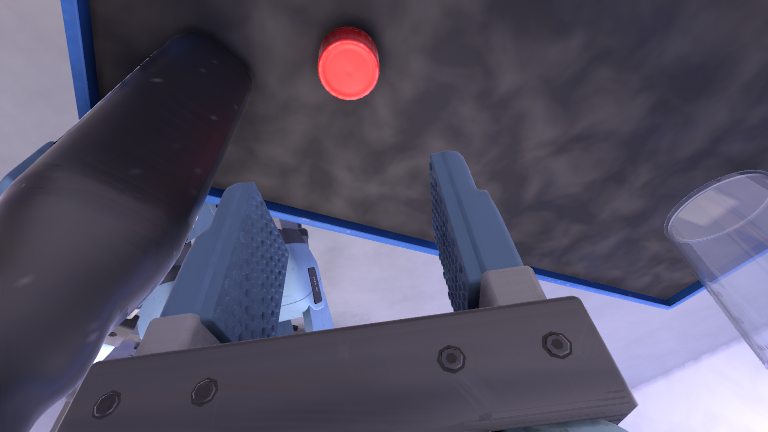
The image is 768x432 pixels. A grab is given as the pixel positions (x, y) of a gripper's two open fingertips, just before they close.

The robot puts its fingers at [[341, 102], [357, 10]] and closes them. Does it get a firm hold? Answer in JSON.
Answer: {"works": true}

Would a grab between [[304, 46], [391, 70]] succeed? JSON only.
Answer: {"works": true}

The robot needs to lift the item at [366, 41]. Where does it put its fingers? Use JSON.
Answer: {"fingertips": [[301, 58], [394, 62]]}

